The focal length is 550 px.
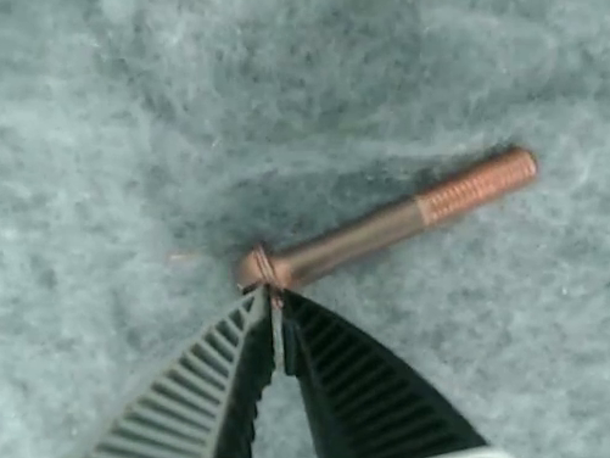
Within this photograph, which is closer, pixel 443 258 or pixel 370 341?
pixel 370 341

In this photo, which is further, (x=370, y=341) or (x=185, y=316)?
(x=185, y=316)

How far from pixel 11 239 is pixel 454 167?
110mm

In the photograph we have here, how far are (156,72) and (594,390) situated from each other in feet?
0.467

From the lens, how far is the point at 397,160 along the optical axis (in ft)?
0.443

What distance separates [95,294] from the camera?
0.462 feet

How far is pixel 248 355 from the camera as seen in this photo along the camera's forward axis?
105 mm

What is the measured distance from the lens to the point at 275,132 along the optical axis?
0.438ft

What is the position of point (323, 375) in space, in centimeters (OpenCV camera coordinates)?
(0.3, 2.7, 10.1)

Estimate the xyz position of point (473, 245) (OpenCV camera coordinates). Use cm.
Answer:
(4.3, 0.4, 14.0)

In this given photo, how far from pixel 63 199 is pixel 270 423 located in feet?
0.257

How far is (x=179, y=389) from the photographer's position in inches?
3.77

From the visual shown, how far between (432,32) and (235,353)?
8.6 cm

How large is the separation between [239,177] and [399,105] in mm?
43

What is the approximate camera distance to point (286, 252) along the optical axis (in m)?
0.137

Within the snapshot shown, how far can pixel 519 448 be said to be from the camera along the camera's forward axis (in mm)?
153

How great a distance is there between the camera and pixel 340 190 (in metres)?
0.136

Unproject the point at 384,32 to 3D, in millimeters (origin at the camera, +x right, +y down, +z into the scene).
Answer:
(19, -46, 129)

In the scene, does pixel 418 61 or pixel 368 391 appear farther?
pixel 418 61

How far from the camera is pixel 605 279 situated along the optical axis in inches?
5.61

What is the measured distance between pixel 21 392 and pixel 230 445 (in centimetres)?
8.4
